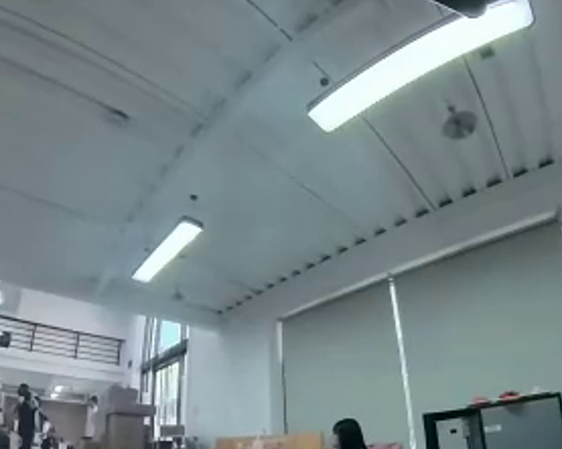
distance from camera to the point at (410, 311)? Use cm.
around 275.7 cm

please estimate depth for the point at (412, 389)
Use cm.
around 236.6 cm

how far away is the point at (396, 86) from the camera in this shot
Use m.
around 1.517 m

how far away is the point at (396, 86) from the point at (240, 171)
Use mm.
around 1346 mm

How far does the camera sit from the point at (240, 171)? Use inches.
around 99.4 in

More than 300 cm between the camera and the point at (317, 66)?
nope

